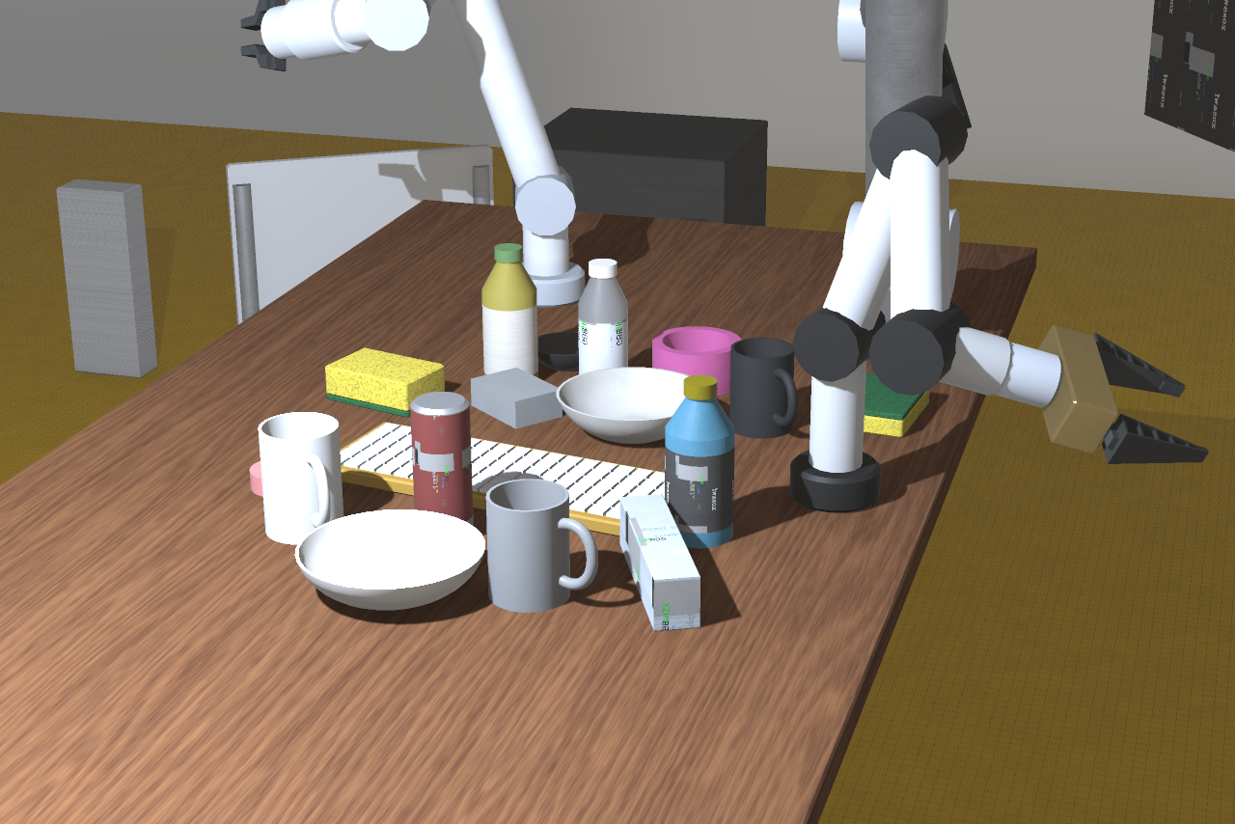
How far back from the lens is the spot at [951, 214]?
about 7.6 feet
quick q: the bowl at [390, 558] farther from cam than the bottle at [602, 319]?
nope
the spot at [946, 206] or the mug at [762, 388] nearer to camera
the spot at [946, 206]
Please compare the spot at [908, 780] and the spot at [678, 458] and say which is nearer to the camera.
the spot at [678, 458]
